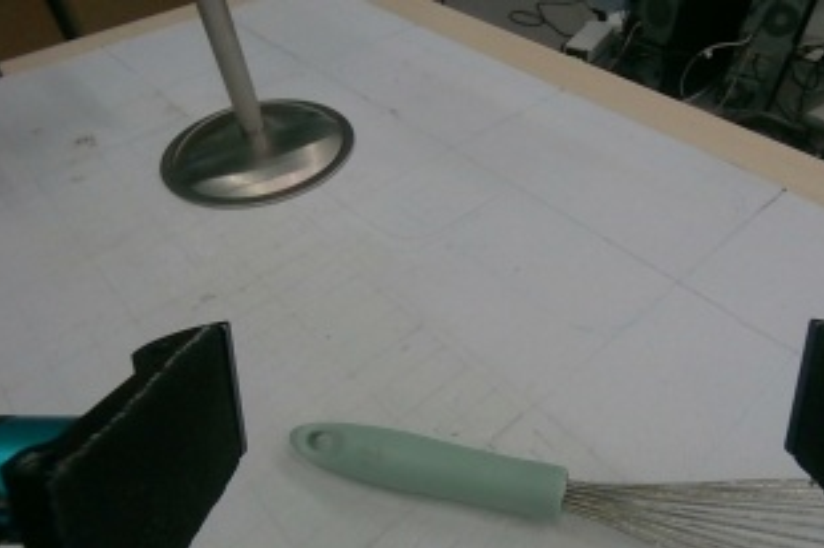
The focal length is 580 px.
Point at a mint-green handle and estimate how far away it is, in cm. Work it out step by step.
Location: (434, 466)
Edges: (292, 439), (562, 495)
Size in pixels = √((562 - 292)² + (495 - 439)²) = 276 px
Real size ≈ 12.2 cm
Distance = focal length × real size / size in pixels = 580 × 12.2 / 276 = 25.6 cm
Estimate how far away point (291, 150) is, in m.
0.43
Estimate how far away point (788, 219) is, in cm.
36.8
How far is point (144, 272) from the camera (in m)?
0.36
